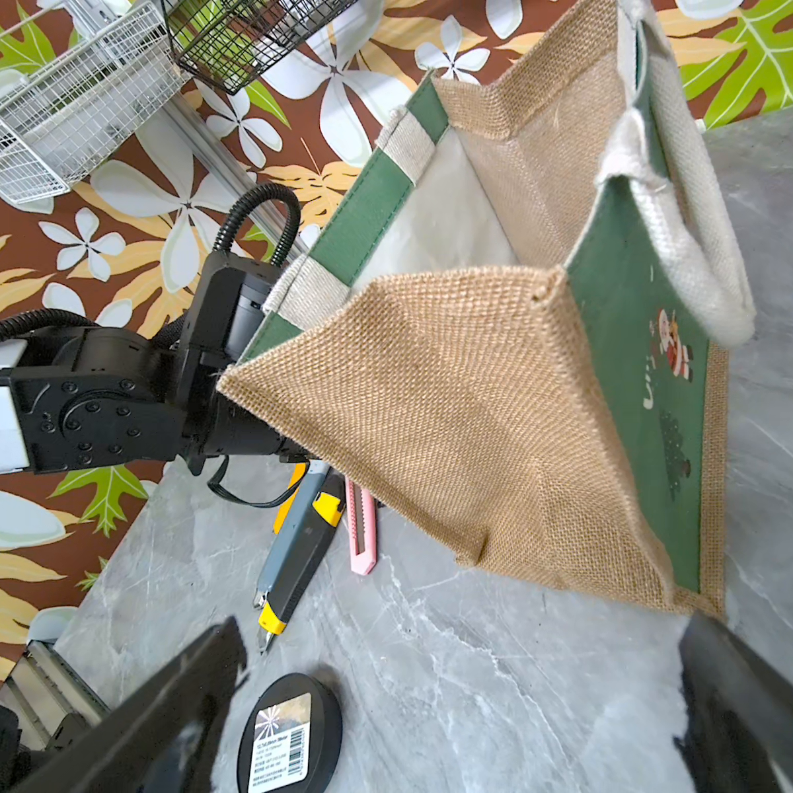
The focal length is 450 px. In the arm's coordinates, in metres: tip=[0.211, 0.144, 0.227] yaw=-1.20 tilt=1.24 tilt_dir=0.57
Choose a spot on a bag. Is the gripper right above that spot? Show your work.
Bag: at (486, 353)
Where the gripper would land: (652, 756)
Offset right in the picture ≈ 0.006 m (as if seen from straight overhead; perspective puts the point's pixel left of the landing spot)
Offset up in the picture ≈ 0.094 m
Picture right, in the arm's axes = (cos(yaw), sin(yaw)) = (cos(-1.20), sin(-1.20)) = (0.362, -0.932)
Picture up, in the arm's axes = (-sin(yaw), cos(yaw)) = (0.932, 0.362)
Move = offset right * picture right + offset up * picture up = 0.006 * (0.362, -0.932) + 0.094 * (0.932, 0.362) = (0.090, 0.028) m
New position = tip + move = (0.211, 0.144) + (0.090, 0.028) = (0.301, 0.172) m
Distance to move = sqrt(0.090^2 + 0.028^2) = 0.094 m
Lined up (within 0.02 m)? 0.094 >= 0.02, so no
